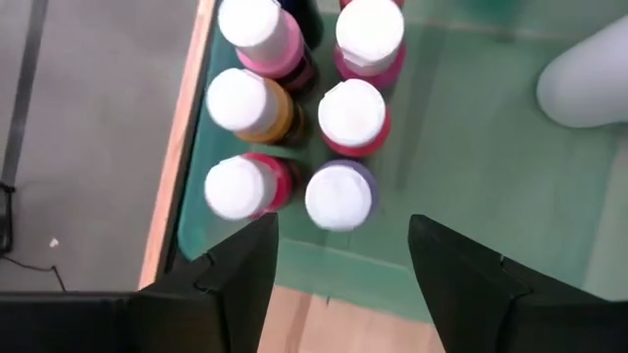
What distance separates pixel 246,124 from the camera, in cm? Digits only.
13.8
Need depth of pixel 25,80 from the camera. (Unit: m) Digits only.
1.296
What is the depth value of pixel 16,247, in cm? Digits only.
130.4
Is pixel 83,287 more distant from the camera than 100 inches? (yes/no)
No.
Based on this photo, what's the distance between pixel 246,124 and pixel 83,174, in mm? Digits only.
1426
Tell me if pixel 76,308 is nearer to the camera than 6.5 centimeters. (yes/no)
Yes.
